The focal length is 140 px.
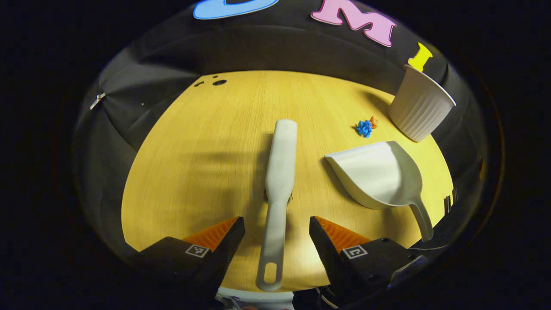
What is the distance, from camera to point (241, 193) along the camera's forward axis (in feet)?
0.64

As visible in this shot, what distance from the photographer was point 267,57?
41.0 cm

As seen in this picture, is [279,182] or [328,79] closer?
[279,182]

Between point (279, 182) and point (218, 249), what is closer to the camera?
point (218, 249)

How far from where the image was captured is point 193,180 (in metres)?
0.20

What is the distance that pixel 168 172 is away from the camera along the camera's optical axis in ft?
0.67

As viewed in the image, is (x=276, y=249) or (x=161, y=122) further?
(x=161, y=122)

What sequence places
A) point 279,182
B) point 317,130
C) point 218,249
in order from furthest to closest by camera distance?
point 317,130, point 279,182, point 218,249

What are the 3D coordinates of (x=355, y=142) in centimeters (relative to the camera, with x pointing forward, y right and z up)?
(26.6, 17.7, 3.6)

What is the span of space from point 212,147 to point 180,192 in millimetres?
113

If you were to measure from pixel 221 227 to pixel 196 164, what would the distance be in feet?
0.52

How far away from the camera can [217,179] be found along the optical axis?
205mm

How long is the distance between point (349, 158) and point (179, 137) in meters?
0.36

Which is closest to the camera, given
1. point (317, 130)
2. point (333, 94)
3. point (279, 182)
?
point (279, 182)

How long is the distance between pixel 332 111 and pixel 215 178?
1.074 feet

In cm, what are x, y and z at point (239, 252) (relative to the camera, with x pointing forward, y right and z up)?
(14.1, -5.0, -14.9)

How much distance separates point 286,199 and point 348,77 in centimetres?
65.1

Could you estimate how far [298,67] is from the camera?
458 mm

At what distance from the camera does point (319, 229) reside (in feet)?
0.35

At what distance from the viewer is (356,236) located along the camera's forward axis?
0.272 feet

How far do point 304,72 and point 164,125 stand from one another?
572 millimetres

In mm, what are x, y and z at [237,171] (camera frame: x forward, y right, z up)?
(215, -61, -26)

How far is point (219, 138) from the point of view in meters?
0.25
